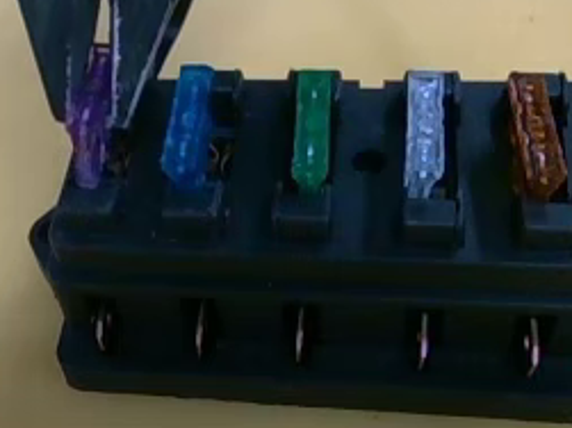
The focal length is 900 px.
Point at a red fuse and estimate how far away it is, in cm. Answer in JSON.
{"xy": [541, 169], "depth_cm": 12.1}
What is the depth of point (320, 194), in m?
0.124
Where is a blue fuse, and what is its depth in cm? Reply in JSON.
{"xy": [190, 124], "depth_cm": 12.8}
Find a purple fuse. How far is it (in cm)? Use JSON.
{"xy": [90, 101], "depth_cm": 12.4}
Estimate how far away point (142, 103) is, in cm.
13.7
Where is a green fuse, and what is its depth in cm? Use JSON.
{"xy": [313, 80], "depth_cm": 13.2}
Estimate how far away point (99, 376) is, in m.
0.140
